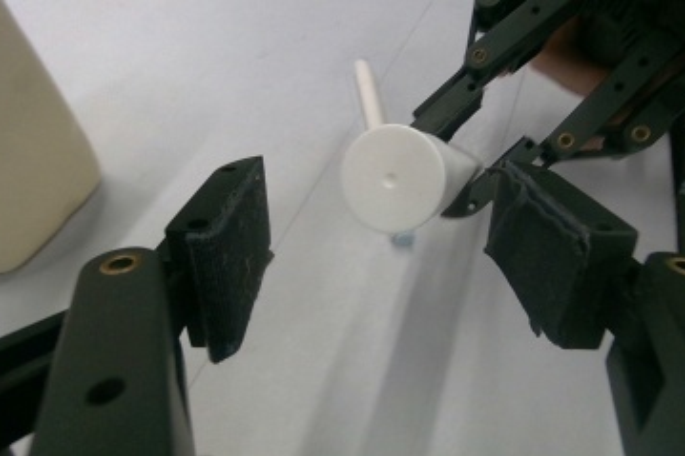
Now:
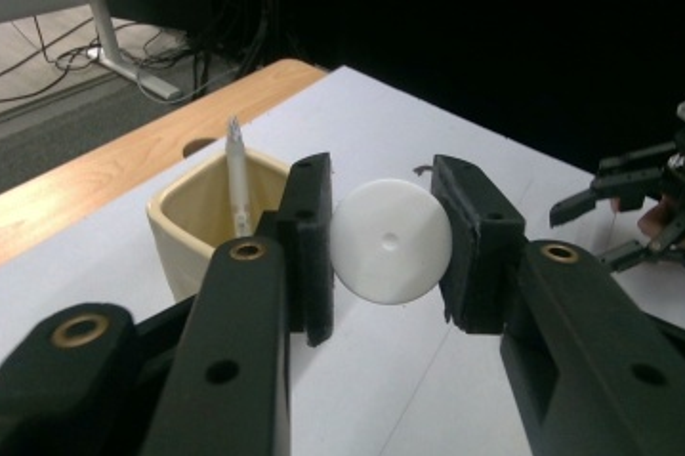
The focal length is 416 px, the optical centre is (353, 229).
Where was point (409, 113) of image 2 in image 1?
out of view
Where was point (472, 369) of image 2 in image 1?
[339, 242]
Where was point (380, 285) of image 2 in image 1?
moved
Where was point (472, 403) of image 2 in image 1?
[337, 286]
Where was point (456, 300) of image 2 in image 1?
on the gripper
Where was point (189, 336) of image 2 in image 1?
on the gripper
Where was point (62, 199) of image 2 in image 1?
out of view
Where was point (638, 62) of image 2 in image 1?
out of view
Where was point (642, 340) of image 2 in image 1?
on the gripper
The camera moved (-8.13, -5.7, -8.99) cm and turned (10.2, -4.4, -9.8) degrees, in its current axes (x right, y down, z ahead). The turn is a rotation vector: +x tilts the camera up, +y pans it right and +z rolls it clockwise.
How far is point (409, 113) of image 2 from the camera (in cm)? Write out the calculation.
Match in image 1: out of view, so can't triangulate
Depth by eye: about 53.2 cm
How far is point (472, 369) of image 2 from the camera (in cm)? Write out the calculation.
Match in image 1: (339, 242)
Lens distortion: small
Without the rotation = (339, 242) rotated by (-10.2, 4.4, 9.8) degrees = (362, 317)
Disparity in x = 362 - 472 = -110 px
Pixels from centre = 362 - 353 = 9 px
Depth = (focal length * move right - pixels from centre * move ahead) / disparity = (416 * (-8.13) - 9 * (-8.99)) / (-110) = (-3382.08 - (-80.91)) / (-110) = -3301.17 / (-110) = 30.0 cm
